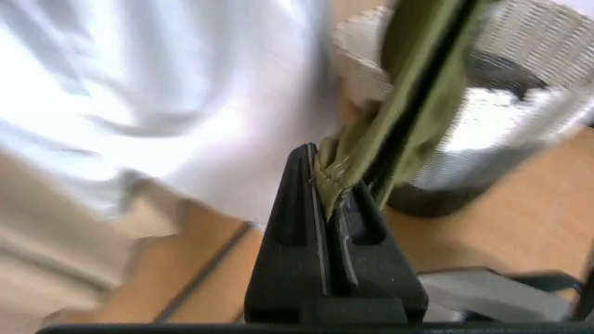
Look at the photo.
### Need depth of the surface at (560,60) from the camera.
27.2 in

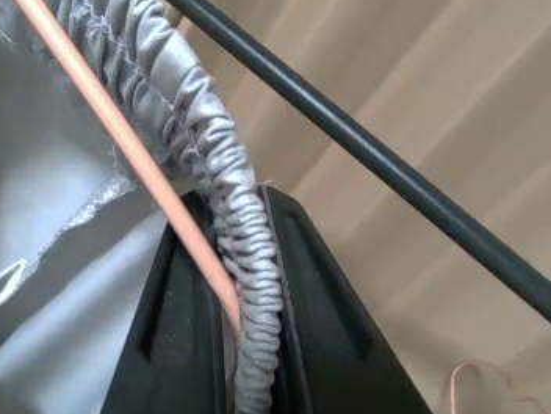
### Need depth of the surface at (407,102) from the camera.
25.8 in

